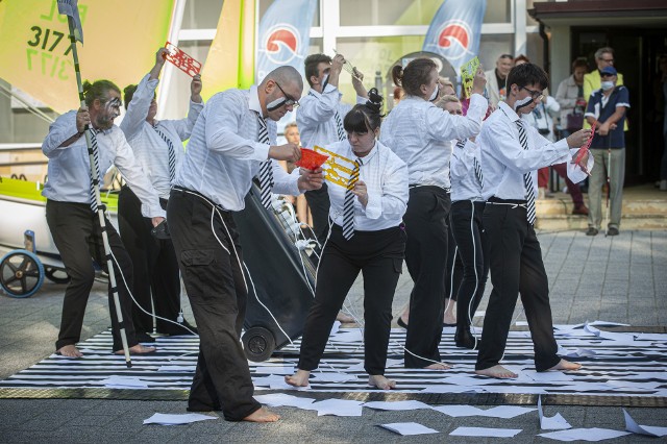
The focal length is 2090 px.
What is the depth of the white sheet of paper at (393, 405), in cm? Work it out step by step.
Edge pixels: (364, 406), (427, 404)
Real span ≈ 36.9 cm
Span in the image = √((427 − 364)² + (406 − 404)²) = 63 px
Distance from the camera = focal length × real span ÷ span in the image = 2090 × 36.9 ÷ 63 = 1224.1 cm
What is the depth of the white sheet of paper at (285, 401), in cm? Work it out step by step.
Edge pixels: (255, 397), (313, 401)
Real span ≈ 34.8 cm
Span in the image = √((313 − 255)² + (401 − 397)²) = 58 px
Distance from the camera = focal length × real span ÷ span in the image = 2090 × 34.8 ÷ 58 = 1254.0 cm
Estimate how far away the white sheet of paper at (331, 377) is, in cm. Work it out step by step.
Edge pixels: (313, 376), (357, 378)
Real span ≈ 28.4 cm
Span in the image = √((357 − 313)² + (378 − 376)²) = 44 px
Distance from the camera = focal length × real span ÷ span in the image = 2090 × 28.4 ÷ 44 = 1349.0 cm
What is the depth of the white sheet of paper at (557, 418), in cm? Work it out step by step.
Edge pixels: (538, 397), (571, 428)
Real span ≈ 24.4 cm
Span in the image = √((571 − 538)² + (428 − 397)²) = 45 px
Distance from the camera = focal length × real span ÷ span in the image = 2090 × 24.4 ÷ 45 = 1133.2 cm
